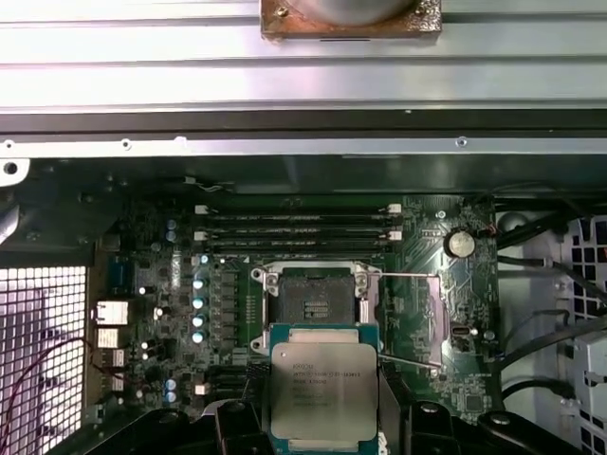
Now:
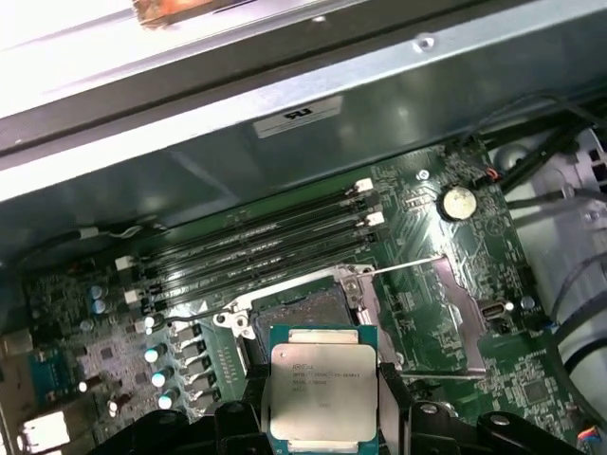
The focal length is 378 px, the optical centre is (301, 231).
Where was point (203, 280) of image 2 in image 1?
[252, 241]
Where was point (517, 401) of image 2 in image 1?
[458, 405]
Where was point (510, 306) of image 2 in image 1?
[475, 332]
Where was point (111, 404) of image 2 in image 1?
[158, 310]
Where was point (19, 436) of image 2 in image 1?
[93, 309]
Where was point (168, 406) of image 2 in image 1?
[198, 324]
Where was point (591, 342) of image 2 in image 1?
[529, 381]
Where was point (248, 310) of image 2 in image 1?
[279, 273]
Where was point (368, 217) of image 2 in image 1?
[390, 233]
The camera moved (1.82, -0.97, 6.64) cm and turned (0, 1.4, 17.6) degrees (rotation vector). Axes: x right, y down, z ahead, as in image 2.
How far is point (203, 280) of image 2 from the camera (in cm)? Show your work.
In image 1: (252, 241)
Lens distortion: small
Corrected for the turn = (252, 241) rotated by (0, -1.4, -17.6) degrees = (248, 257)
Disparity in x = 248 - 203 = 45 px
Pixels from centre = 248 - 301 = -53 px
Depth = (focal length × move right - pixels from centre × move ahead) / disparity = (378 × 1.82 - (-53) × 6.64) / 45 = (687.96 - (-351.92)) / 45 = 1039.88 / 45 = 23.1 cm
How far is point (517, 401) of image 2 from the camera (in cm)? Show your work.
In image 1: (458, 405)
Lens distortion: small
Corrected for the turn = (458, 405) rotated by (0, -1.4, -17.6) degrees = (492, 349)
Disparity in y = 349 - 401 = -52 px
Pixels from centre = 349 - 231 = 118 px
Depth = (focal length × move down - pixels from centre × move ahead) / disparity = (378 × (-0.97) - 118 × 6.64) / (-52) = (-366.66 - 783.52) / (-52) = -1150.18 / (-52) = 22.1 cm
